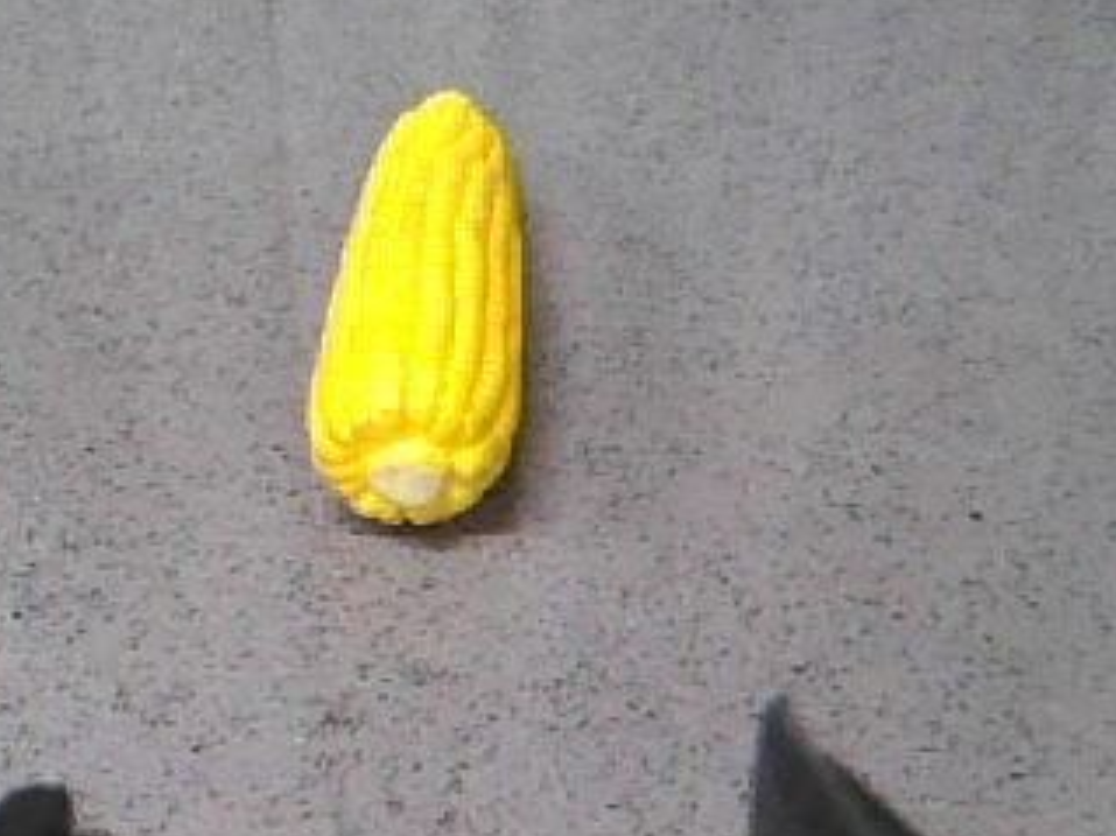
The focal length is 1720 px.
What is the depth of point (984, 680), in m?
0.385
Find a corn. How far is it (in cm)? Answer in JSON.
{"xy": [418, 376], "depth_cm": 40.6}
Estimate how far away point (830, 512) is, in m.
0.429
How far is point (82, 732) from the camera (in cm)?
37.8
